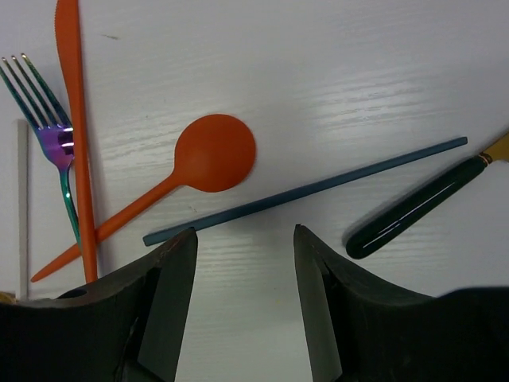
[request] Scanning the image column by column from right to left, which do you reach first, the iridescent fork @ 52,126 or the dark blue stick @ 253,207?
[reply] the dark blue stick
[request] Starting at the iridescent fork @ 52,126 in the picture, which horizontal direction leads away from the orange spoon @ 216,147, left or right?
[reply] left
